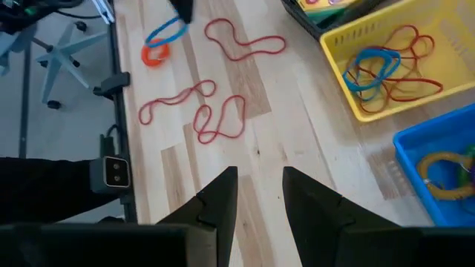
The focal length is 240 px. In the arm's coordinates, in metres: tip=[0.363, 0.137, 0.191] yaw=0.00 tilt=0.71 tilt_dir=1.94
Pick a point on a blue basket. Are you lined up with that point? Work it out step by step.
Blue basket: at (444, 133)
Going straight down, the gripper lands at: (296, 195)
Gap right in the image ≈ 0.159 m
Gap up in the image ≈ 0.062 m
Image right, in the arm's axes = (cos(yaw), sin(yaw)) = (cos(0.00), sin(0.00)) = (1.000, 0.000)
Image up, in the arm's axes = (-sin(yaw), cos(yaw)) = (0.000, 1.000)
Move = gap right · image right + gap up · image up = 0.159 · (1.000, 0.000) + 0.062 · (0.000, 1.000) = (0.159, 0.062) m
New position = tip + move = (0.363, 0.137) + (0.159, 0.062) = (0.522, 0.199) m
Distance to move = √(0.159² + 0.062²) = 0.171 m
Lined up (within 0.02 m)? 0.171 ≥ 0.02, so no
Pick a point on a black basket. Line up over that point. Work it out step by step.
Black basket: at (350, 12)
Going straight down, the gripper lands at: (296, 195)
Gap right in the image ≈ 0.081 m
Gap up in the image ≈ 0.208 m
Image right, in the arm's axes = (cos(yaw), sin(yaw)) = (cos(0.00), sin(0.00)) = (1.000, 0.000)
Image up, in the arm's axes = (-sin(yaw), cos(yaw)) = (0.000, 1.000)
Move = gap right · image right + gap up · image up = 0.081 · (1.000, 0.000) + 0.208 · (0.000, 1.000) = (0.081, 0.208) m
New position = tip + move = (0.363, 0.137) + (0.081, 0.208) = (0.444, 0.345) m
Distance to move = √(0.081² + 0.208²) = 0.223 m
Already lined up (within 0.02 m)? 0.223 ≥ 0.02, so no
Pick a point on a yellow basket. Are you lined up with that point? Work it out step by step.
Yellow basket: at (442, 18)
Going straight down, the gripper lands at: (296, 195)
Gap right in the image ≈ 0.180 m
Gap up in the image ≈ 0.197 m
Image right, in the arm's axes = (cos(yaw), sin(yaw)) = (cos(0.00), sin(0.00)) = (1.000, 0.000)
Image up, in the arm's axes = (-sin(yaw), cos(yaw)) = (0.000, 1.000)
Move = gap right · image right + gap up · image up = 0.180 · (1.000, 0.000) + 0.197 · (0.000, 1.000) = (0.180, 0.197) m
New position = tip + move = (0.363, 0.137) + (0.180, 0.197) = (0.543, 0.334) m
Distance to move = √(0.180² + 0.197²) = 0.267 m
Lined up (within 0.02 m)? 0.267 ≥ 0.02, so no
